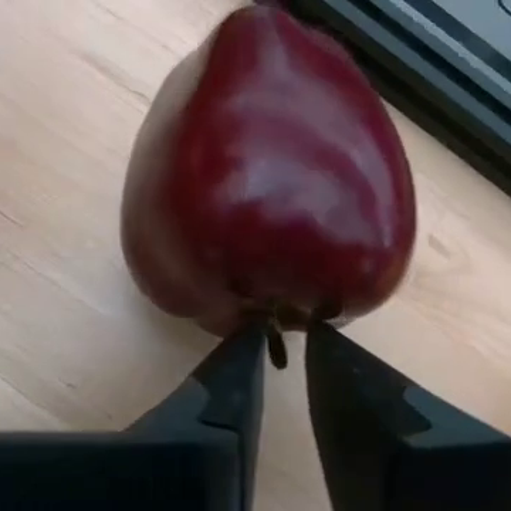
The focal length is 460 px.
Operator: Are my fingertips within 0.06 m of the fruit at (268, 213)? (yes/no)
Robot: Yes.
